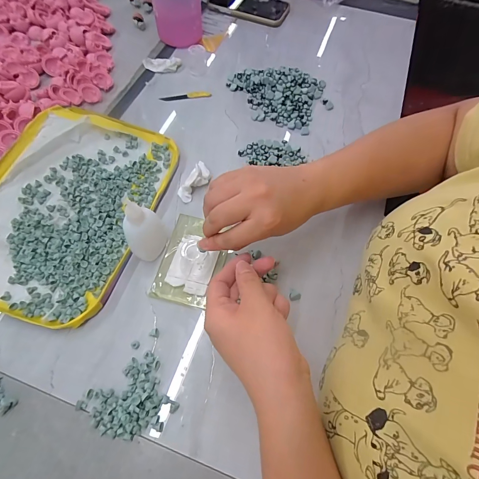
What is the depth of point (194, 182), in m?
0.373
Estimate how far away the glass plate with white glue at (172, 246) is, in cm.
34.2
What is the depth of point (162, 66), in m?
0.490
